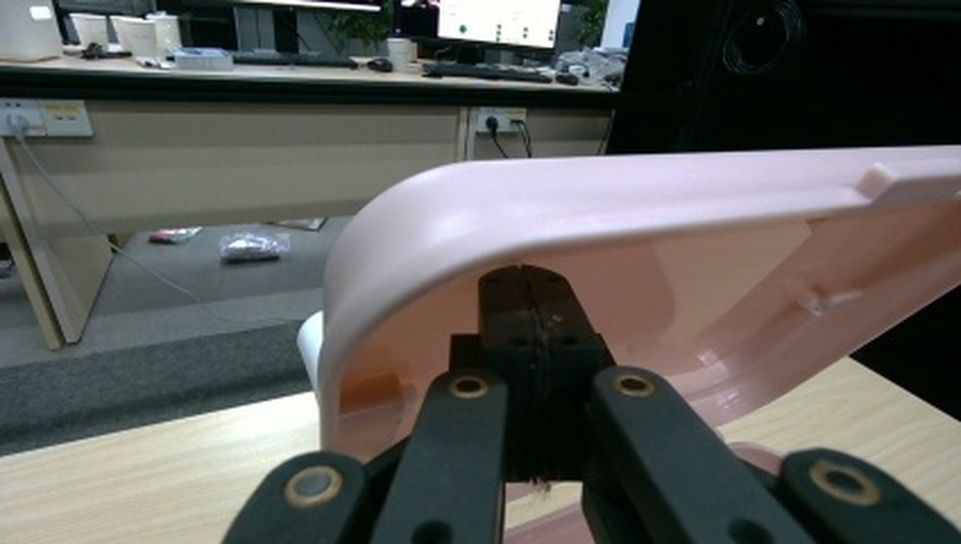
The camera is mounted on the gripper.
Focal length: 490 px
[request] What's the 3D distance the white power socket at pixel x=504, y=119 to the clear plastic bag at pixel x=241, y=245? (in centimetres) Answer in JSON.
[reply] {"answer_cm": 113.0}
